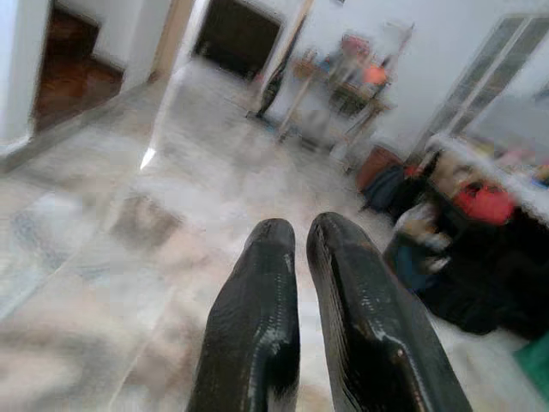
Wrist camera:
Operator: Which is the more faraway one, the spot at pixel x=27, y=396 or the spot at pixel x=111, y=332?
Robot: spot at pixel x=111, y=332
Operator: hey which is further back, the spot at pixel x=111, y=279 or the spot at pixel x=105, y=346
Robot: spot at pixel x=111, y=279
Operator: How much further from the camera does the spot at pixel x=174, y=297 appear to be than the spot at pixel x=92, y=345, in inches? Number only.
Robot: 9.7
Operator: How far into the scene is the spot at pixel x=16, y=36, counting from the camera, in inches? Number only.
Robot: 47.2
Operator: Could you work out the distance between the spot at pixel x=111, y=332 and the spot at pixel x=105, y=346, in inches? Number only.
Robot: 1.6
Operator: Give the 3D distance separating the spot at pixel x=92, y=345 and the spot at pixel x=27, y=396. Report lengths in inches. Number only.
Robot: 6.0
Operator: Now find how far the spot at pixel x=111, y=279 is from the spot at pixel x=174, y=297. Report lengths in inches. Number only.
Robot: 7.9
